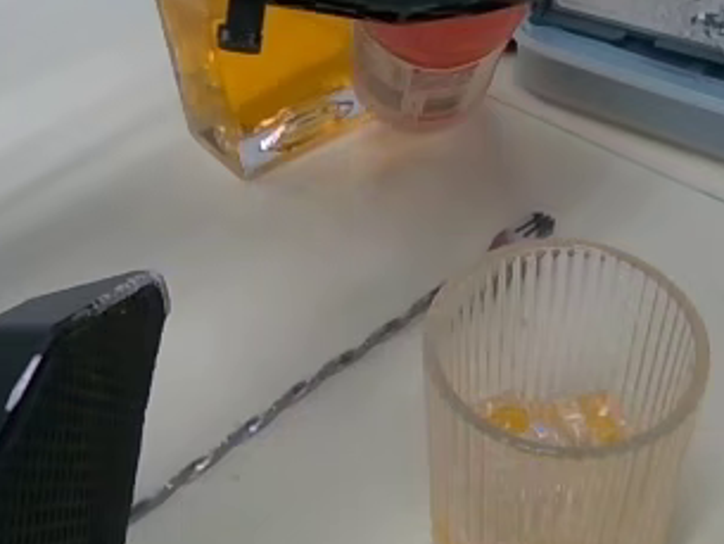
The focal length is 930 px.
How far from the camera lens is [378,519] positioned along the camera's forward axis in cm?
29.5

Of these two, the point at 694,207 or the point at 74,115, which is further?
the point at 74,115

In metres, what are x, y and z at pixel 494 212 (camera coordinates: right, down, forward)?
(0.056, -0.025, 0.393)

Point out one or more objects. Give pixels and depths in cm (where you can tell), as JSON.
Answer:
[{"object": "juice bottle", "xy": [435, 41], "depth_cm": 30.4}, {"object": "square bottle", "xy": [252, 70]}]

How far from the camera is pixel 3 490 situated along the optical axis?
2.55 inches

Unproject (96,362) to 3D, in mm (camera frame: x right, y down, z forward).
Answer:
(-23, 8, 81)

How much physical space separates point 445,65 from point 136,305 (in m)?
0.24

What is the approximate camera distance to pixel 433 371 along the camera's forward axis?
0.22 meters

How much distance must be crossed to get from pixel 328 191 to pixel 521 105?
0.11 m

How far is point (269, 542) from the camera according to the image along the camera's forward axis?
291 millimetres

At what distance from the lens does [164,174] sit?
0.42 m

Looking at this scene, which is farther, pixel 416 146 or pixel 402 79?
pixel 416 146

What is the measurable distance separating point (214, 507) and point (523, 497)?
12.3 cm

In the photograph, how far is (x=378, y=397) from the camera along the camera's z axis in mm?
327

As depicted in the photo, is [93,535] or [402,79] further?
[402,79]

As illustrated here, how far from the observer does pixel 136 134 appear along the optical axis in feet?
1.46

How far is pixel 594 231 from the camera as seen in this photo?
381mm

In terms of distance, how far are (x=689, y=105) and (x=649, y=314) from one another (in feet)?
0.61
